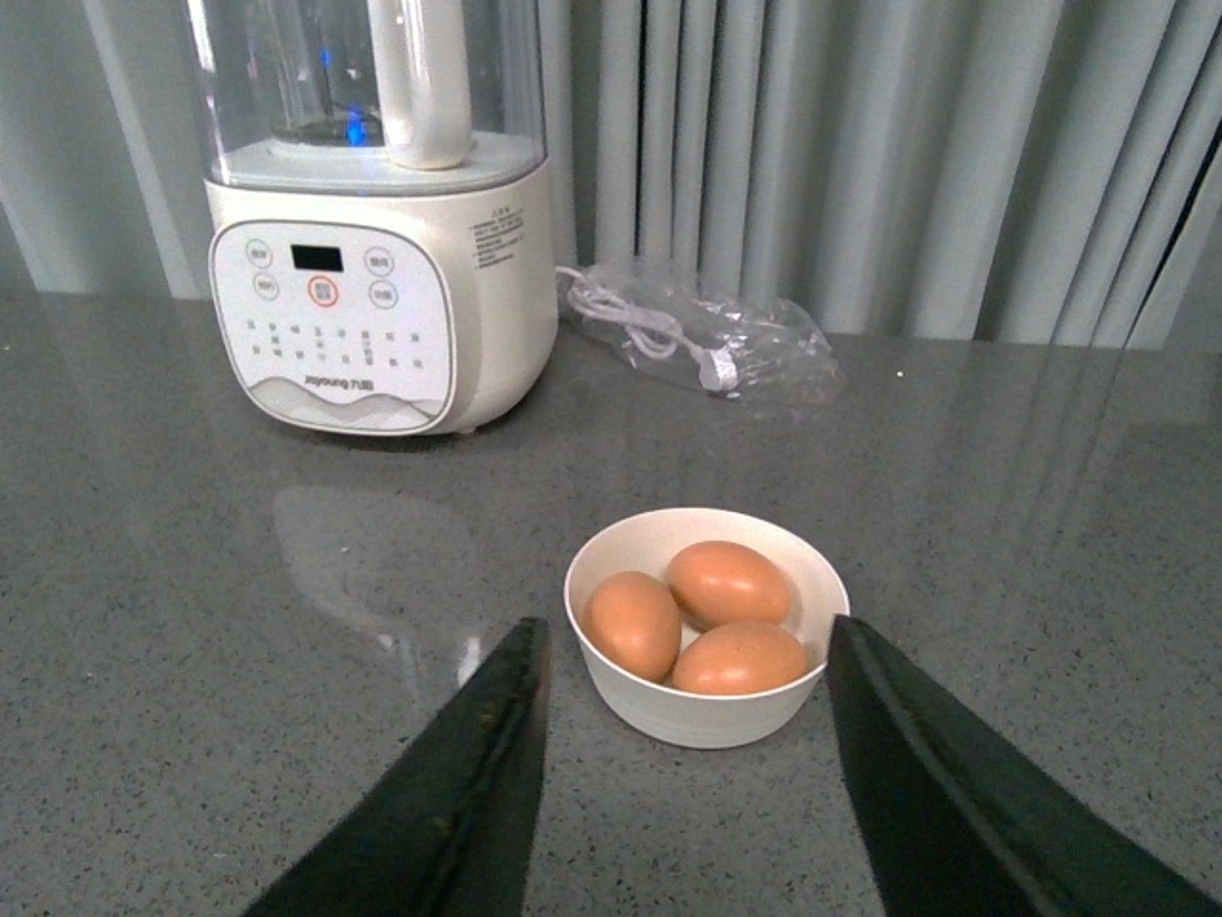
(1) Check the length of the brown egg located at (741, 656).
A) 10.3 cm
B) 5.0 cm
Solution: B
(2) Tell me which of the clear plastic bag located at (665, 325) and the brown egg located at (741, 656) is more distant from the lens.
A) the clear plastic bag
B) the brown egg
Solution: A
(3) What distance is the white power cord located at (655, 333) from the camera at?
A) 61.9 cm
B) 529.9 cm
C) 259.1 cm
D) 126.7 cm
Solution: A
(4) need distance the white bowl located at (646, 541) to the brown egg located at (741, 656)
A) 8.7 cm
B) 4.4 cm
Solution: A
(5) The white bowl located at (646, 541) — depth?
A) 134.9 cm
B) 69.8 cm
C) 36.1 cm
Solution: C
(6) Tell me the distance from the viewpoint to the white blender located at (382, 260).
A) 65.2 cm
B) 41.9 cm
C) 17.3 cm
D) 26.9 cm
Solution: B
